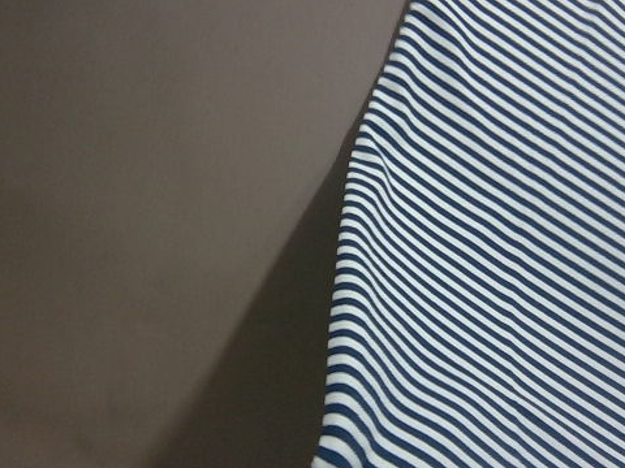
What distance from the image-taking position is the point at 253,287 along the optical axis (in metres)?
0.233

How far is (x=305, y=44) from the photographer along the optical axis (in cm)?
25.1

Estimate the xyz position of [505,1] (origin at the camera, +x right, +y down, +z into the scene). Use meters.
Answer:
(0.089, -0.107, 0.279)

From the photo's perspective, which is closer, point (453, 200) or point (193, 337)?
point (193, 337)

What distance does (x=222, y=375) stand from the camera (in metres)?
0.226

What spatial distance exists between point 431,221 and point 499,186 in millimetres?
37

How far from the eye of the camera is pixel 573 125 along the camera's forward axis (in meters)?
0.282

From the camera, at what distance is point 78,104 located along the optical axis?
8.90 inches

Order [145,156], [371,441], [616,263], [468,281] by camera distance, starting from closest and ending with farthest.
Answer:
[371,441] < [145,156] < [468,281] < [616,263]

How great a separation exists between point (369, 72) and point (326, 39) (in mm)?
23

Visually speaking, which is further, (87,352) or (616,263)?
(616,263)

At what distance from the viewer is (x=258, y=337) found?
23.1 cm

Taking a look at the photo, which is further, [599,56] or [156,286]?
[599,56]

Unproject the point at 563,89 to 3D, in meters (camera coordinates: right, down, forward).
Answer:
(0.116, -0.067, 0.283)

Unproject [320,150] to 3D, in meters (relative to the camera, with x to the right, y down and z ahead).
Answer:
(0.003, -0.034, 0.247)

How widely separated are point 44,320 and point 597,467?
22.0cm

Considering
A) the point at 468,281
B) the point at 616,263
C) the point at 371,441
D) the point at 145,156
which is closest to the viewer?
the point at 371,441

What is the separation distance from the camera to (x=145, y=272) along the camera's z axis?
0.736ft

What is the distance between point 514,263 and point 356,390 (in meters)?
0.097

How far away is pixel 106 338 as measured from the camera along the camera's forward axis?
0.218 meters

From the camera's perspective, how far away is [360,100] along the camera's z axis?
254 mm

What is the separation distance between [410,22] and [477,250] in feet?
0.337

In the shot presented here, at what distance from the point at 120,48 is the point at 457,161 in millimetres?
146
